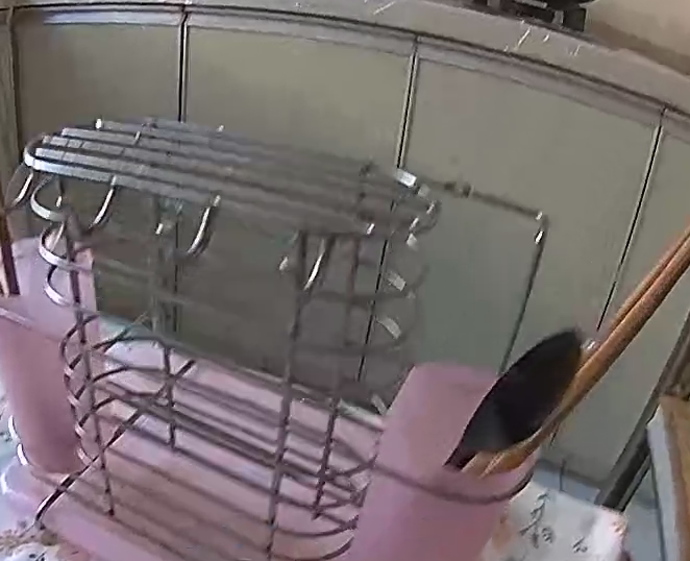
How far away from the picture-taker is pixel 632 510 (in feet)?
3.698

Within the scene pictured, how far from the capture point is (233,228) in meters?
1.162

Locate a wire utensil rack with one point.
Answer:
(230, 316)

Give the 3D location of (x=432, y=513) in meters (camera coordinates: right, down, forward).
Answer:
(0.033, 0.080, 0.215)

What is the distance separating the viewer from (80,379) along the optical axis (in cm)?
29.3

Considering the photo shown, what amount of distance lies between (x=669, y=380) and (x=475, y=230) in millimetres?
519

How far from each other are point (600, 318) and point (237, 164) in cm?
95.0

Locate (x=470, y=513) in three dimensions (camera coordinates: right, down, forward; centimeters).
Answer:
(4.6, 7.9, 21.2)

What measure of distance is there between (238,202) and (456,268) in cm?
91.4

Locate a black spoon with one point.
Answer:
(522,399)

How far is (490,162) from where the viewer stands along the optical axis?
0.994m

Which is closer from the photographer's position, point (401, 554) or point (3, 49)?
point (401, 554)

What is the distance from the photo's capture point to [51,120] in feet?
3.795

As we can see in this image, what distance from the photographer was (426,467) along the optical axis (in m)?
0.210

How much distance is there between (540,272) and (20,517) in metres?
0.893

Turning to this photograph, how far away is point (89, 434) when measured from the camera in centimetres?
31.2

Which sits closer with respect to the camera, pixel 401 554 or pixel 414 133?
pixel 401 554

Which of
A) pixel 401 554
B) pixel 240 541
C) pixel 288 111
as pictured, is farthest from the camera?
pixel 288 111

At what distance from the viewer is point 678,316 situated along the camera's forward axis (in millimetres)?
993
